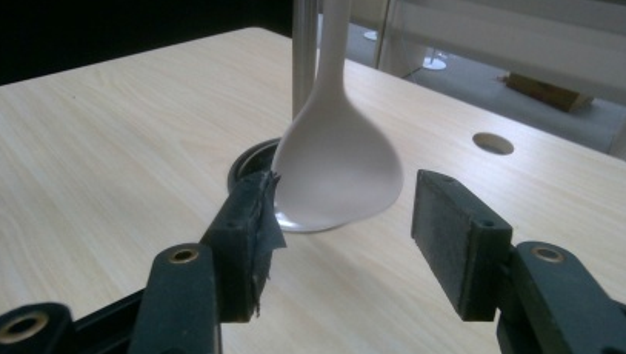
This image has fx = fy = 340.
Determine whether point column 308, row 179 is located at a distance greater than 8.6cm from the camera.

Yep.

Compared with point column 365, row 19, is point column 85, row 202 closer to the camera?

Yep.

How much larger is the depth of point column 397, row 243 than that of point column 259, row 219? (Unit: centimetres)

20.2

Depth to point column 465, row 282, please. (Unit: centimetres)

7.4

